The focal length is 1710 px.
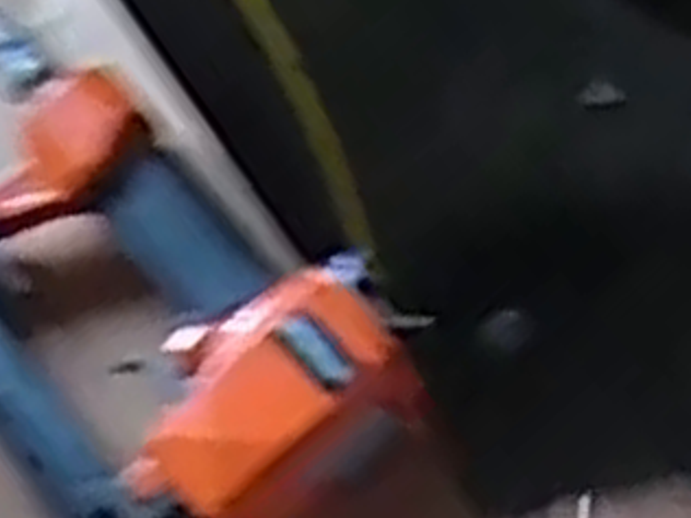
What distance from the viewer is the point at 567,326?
143.9 centimetres

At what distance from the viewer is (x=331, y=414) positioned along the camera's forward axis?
0.604m

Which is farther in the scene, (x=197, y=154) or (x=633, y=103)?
(x=633, y=103)

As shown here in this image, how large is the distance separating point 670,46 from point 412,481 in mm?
842

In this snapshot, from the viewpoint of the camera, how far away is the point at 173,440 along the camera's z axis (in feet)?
2.022

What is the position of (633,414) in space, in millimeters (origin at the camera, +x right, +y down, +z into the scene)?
(235, 127, 1407)

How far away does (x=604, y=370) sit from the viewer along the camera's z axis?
56.03 inches

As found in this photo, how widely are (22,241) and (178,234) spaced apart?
66mm

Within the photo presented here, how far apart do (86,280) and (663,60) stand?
0.823 metres

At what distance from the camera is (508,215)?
146.0 cm

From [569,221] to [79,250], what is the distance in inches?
31.93

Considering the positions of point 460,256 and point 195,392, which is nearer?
point 195,392

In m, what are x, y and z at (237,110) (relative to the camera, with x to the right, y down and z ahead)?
(-0.075, -0.104, 1.192)

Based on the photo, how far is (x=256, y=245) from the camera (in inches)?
26.93

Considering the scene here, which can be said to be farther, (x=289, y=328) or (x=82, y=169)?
(x=82, y=169)

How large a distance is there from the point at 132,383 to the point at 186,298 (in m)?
0.040

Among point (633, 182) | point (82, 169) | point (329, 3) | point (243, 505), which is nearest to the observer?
point (243, 505)

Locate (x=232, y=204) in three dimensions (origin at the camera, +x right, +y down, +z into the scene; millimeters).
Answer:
(-46, -23, 705)

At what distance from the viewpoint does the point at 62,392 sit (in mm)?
660

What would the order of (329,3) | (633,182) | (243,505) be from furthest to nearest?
(329,3) → (633,182) → (243,505)

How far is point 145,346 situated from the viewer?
66.0cm

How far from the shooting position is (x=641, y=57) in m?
1.408

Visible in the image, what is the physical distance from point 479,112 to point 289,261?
31.28 inches
